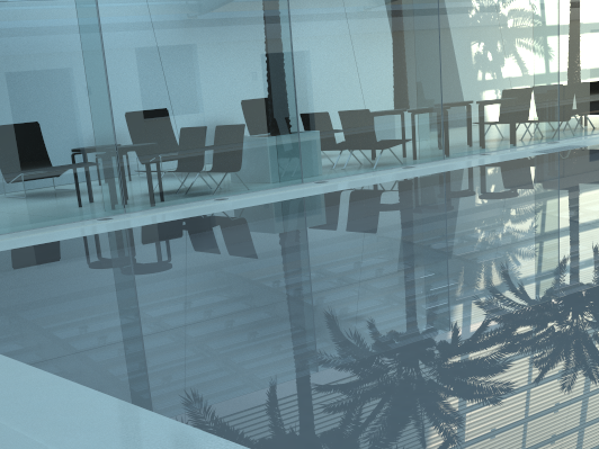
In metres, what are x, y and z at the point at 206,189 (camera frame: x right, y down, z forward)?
(-1.21, -0.44, 13.03)

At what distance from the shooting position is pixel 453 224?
30.2ft

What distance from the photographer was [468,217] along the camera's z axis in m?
9.55

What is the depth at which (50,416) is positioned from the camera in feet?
14.1

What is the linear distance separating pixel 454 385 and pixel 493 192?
7.22 m

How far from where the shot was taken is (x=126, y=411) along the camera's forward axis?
4.34 metres

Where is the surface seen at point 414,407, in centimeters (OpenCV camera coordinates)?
(49, 76, 407)

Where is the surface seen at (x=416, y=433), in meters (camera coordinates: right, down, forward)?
(0.46, 0.81, 3.76)

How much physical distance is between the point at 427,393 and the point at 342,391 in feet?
1.27

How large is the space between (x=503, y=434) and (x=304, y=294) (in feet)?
10.1

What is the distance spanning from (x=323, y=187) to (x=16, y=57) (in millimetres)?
4326

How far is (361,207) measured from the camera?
11.1 meters

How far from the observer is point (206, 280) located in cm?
747

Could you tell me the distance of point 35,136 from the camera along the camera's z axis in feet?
37.8

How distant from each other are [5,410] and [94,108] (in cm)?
792

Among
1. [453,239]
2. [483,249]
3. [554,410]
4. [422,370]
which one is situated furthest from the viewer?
[453,239]

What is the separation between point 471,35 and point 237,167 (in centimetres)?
484

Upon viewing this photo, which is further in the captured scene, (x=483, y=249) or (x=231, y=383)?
(x=483, y=249)

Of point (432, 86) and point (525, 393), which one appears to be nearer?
point (525, 393)

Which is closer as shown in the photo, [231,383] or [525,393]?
[525,393]

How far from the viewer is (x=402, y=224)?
9.51 m

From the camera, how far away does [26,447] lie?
383 centimetres

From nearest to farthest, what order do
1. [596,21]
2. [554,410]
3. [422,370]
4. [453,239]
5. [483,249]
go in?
1. [554,410]
2. [422,370]
3. [483,249]
4. [453,239]
5. [596,21]
